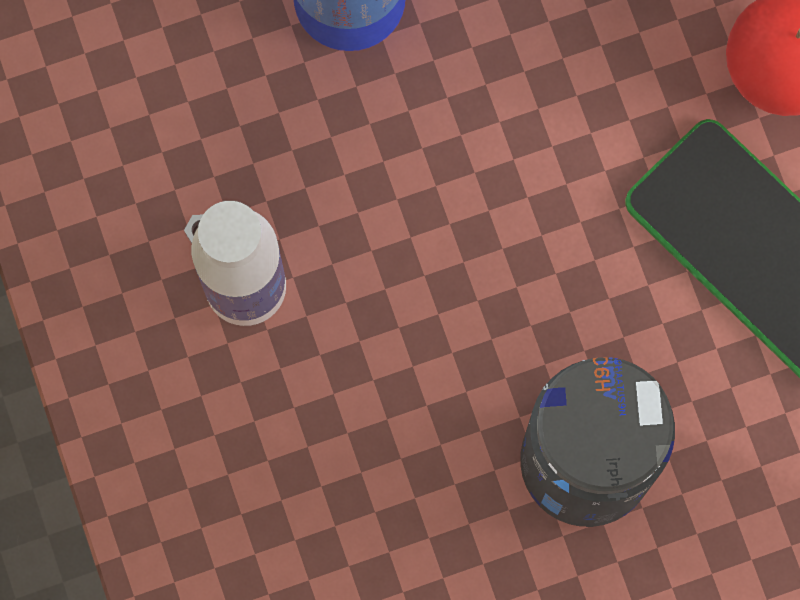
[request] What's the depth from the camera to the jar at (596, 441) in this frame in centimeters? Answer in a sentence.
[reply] Measured from the camera, the jar at (596, 441) is 121 cm away.
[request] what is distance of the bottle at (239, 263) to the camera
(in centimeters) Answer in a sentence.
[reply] The bottle at (239, 263) lies at roughly 124 cm from the camera.
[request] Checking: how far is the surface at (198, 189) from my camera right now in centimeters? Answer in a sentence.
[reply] The range from the camera to the surface at (198, 189) is 137 cm.
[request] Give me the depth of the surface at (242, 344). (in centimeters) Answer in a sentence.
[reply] Relative to the camera, the surface at (242, 344) sits at a depth of 136 cm.
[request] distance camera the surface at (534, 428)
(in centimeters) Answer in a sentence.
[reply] The z-distance from the camera to the surface at (534, 428) is 123 cm.
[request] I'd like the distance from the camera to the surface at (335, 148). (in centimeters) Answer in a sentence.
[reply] Along the camera's viewing axis, the surface at (335, 148) is 138 cm out.
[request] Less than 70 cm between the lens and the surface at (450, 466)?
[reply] No.
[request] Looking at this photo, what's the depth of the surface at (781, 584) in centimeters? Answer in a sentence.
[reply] The camera is separated from the surface at (781, 584) by 133 cm.
